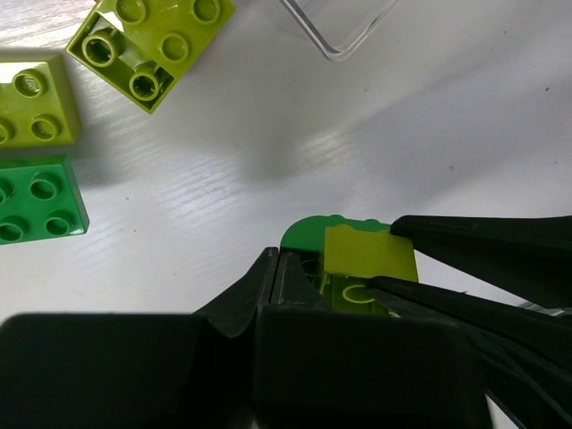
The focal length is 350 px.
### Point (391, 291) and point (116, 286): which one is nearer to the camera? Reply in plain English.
In the depth comparison of point (391, 291) and point (116, 286), the closer one is point (391, 291).

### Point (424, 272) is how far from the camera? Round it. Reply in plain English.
In camera coordinates, point (424, 272) has a depth of 28 cm.

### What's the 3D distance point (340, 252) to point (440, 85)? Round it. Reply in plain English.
The real-world distance between point (340, 252) and point (440, 85) is approximately 13 cm.

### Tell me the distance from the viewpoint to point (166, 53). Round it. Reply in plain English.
In this image, the depth of point (166, 53) is roughly 12 cm.

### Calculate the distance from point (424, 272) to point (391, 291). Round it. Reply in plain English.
Point (424, 272) and point (391, 291) sit about 19 cm from each other.

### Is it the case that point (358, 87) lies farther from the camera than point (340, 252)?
yes

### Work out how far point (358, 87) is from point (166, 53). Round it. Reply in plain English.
The segment joining point (358, 87) and point (166, 53) has a length of 10 cm.

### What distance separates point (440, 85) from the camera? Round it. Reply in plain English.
From the lens, point (440, 85) is about 19 cm away.

